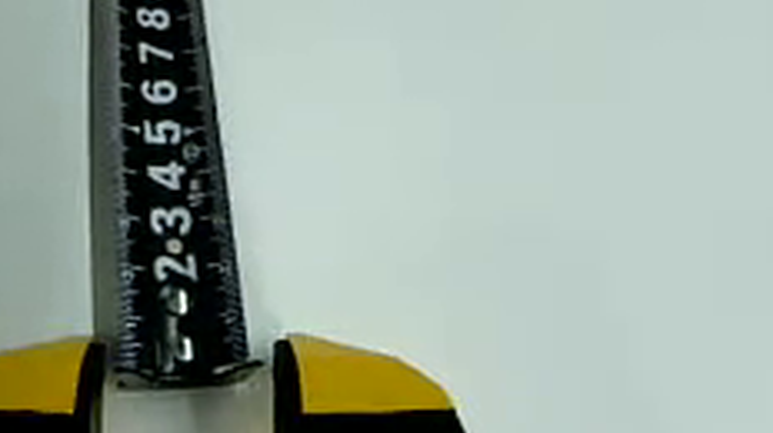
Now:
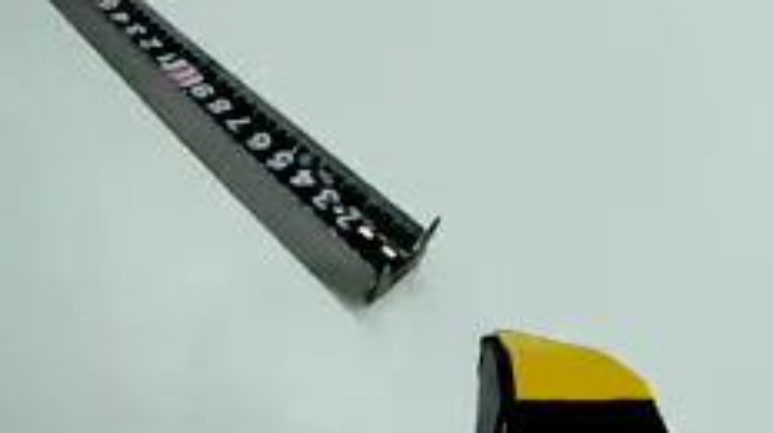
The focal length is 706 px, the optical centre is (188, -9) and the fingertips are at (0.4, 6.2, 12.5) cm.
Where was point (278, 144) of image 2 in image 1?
[176, 110]
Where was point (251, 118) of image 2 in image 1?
[175, 55]
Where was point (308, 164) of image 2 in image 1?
[188, 160]
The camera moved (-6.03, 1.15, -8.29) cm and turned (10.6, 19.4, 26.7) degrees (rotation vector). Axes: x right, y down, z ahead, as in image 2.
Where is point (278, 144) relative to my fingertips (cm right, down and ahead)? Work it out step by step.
Match in image 1: (176, 110)
Lens distortion: small
With the camera's turn undone = (176, 110) rotated by (-10.6, -19.4, -26.7) degrees = (23, 307)
Disparity in x = 23 − 278 = -255 px
Pixels from centre = 23 − 188 = -165 px
Depth = (focal length × move right − pixels from centre × move ahead) ÷ disparity = (706 × (-6.03) − (-165) × (-8.29)) ÷ (-255) = (-4257.18 − 1367.85) ÷ (-255) = -5625.03 ÷ (-255) = 22.1 cm
Right of the camera = (x − centre x) × depth ÷ focal length = (278 − 188) × 22.1 ÷ 706 = 2.8 cm
Down from the camera = (y − centre y) × depth ÷ focal length = (144 − (-9)) × 22.1 ÷ 706 = 4.8 cm
Offset = (right, down, depth) − fingertips = (2.8, 4.8, 22.1) − (0.4, 6.2, 12.5) = (2.4, -1.4, 9.6) cm
Between the fingers? no
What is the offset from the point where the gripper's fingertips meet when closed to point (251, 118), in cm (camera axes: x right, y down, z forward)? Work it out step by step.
Match in image 1: (175, 55)
Lens distortion: small
With the camera's turn undone = (175, 55) rotated by (-10.6, -19.4, -26.7) degrees = (-5, 252)
Disparity in x = -5 − 251 = -256 px
Pixels from centre = -5 − 188 = -193 px
Depth = (focal length × move right − pixels from centre × move ahead) ÷ disparity = (706 × (-6.03) − (-193) × (-8.29)) ÷ (-256) = (-4257.18 − 1599.97) ÷ (-256) = -5857.15 ÷ (-256) = 22.9 cm
Right of the camera = (x − centre x) × depth ÷ focal length = (251 − 188) × 22.9 ÷ 706 = 2.0 cm
Down from the camera = (y − centre y) × depth ÷ focal length = (118 − (-9)) × 22.9 ÷ 706 = 4.1 cm
Offset = (right, down, depth) − fingertips = (2.0, 4.1, 22.9) − (0.4, 6.2, 12.5) = (1.6, -2.1, 10.4) cm
Between the fingers? no
